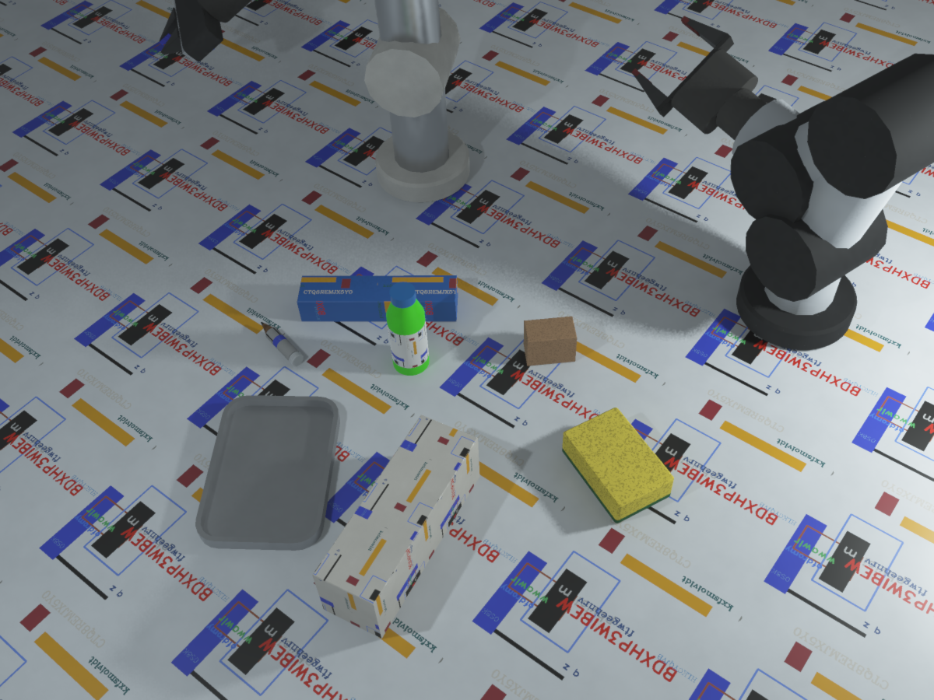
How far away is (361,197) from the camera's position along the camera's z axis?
1456 millimetres

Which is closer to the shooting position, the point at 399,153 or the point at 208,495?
the point at 208,495

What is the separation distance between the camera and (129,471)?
1.162 metres

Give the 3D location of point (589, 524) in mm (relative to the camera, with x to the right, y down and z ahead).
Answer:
(134, 192, 1095)

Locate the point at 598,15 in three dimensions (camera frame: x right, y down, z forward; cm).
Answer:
(23.0, -58.3, 173.8)

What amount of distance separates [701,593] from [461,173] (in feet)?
2.271

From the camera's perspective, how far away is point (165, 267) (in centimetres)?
137.7

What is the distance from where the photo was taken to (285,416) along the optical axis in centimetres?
120.2

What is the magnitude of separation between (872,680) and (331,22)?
1.349 m

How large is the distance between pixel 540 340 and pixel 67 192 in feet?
2.531

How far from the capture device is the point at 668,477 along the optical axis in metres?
1.087

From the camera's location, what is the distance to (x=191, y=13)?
53.34 inches

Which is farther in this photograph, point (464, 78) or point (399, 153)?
point (464, 78)

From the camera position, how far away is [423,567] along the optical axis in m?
1.065

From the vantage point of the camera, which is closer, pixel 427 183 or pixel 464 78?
pixel 427 183

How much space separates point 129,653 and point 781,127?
90.4 centimetres

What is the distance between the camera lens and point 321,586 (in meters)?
0.992
